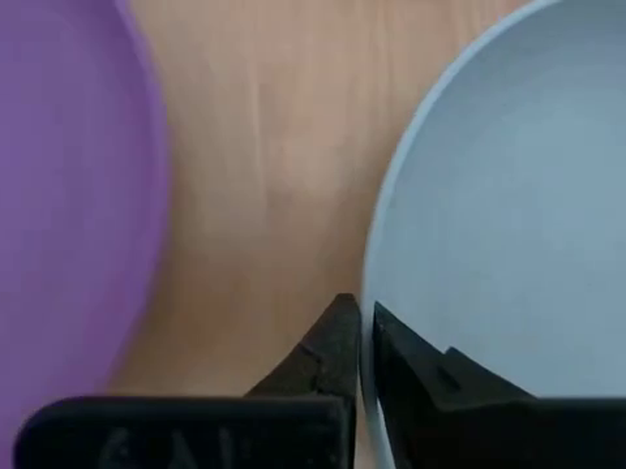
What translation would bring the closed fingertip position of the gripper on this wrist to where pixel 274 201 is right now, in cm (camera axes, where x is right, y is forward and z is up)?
(-2.4, 3.1, 3.0)

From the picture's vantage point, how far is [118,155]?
13.1 centimetres

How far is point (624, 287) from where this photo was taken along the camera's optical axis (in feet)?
0.464

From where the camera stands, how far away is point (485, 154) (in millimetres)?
131

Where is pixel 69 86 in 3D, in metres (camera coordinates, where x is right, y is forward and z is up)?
(-0.078, 0.136, 0.047)

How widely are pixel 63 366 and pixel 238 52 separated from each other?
112 millimetres

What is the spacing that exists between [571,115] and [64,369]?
0.565 ft

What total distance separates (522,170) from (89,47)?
0.462ft

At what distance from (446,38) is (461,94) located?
0.141 ft

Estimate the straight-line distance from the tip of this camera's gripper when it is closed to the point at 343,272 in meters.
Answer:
0.032

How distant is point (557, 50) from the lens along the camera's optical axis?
0.128 m

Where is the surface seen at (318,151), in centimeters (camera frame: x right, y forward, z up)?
(0.2, 14.4, 2.8)

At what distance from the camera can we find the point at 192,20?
0.145m

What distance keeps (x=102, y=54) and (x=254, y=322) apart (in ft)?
0.312

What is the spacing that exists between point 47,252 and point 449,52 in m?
0.150

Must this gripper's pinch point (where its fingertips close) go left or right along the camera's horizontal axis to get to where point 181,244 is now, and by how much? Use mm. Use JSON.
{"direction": "left", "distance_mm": 53}

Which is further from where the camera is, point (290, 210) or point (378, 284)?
point (290, 210)

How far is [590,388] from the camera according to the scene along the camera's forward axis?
0.448 feet

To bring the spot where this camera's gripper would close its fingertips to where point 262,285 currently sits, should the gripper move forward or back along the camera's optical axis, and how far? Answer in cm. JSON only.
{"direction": "forward", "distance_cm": 2.8}

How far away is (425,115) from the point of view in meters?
0.118

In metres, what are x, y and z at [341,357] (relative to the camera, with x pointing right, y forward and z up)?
(0.005, 0.071, -0.021)

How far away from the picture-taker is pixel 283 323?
0.446ft

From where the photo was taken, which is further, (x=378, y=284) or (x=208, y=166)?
(x=208, y=166)

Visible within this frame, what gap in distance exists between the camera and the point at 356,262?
5.54 inches
